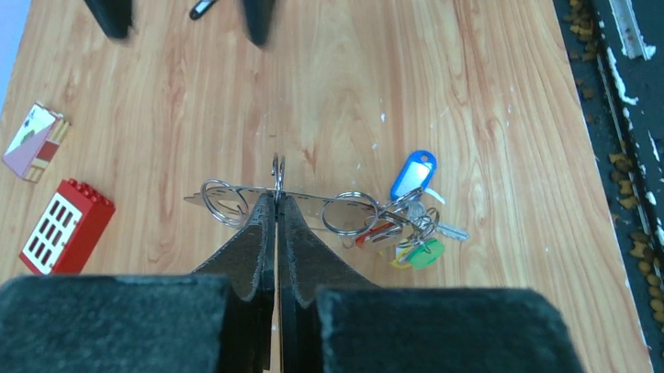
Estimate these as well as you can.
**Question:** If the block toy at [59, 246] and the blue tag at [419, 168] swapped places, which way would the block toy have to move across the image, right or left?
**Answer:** Right

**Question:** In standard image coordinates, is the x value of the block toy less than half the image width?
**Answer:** Yes

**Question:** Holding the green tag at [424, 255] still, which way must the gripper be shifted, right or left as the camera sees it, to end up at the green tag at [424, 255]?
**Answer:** Right

